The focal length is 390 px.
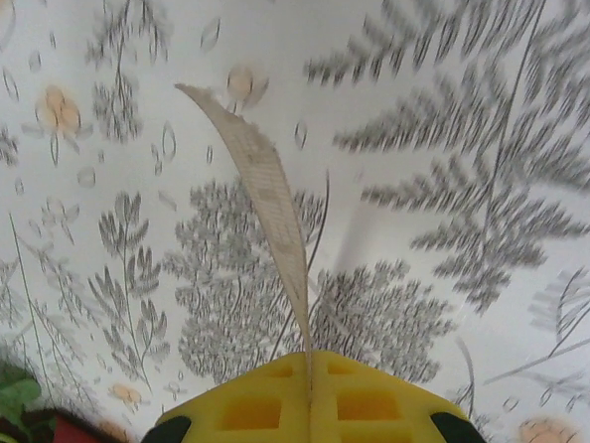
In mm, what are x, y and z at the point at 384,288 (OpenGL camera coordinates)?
(30, -22, -127)

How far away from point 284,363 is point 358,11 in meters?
0.083

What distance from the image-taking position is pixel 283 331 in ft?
0.489

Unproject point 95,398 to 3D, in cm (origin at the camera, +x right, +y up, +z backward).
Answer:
(-10.9, -9.7, -21.3)

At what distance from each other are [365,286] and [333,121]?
0.182 feet

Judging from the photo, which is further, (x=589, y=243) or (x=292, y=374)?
(x=589, y=243)

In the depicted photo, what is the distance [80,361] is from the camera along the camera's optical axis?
0.652ft

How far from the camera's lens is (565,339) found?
0.117m

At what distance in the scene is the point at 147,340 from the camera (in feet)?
0.574

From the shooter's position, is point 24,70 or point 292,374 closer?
point 292,374

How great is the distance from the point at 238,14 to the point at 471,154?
0.070 metres

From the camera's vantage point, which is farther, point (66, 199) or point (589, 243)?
point (66, 199)

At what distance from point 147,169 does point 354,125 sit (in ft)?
0.231

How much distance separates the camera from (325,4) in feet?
0.305

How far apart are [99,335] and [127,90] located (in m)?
0.121

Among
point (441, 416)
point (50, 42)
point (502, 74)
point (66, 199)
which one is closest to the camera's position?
point (441, 416)

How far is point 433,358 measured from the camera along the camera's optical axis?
0.135 m

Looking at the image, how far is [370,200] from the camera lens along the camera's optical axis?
114 millimetres

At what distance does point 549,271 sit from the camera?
109mm

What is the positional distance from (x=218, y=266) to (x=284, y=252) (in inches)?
1.11

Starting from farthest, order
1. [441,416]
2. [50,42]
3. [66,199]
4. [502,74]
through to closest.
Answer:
1. [66,199]
2. [50,42]
3. [502,74]
4. [441,416]

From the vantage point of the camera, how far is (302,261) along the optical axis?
128 mm

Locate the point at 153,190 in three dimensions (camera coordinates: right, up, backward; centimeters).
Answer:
(-4.8, 1.1, -13.4)
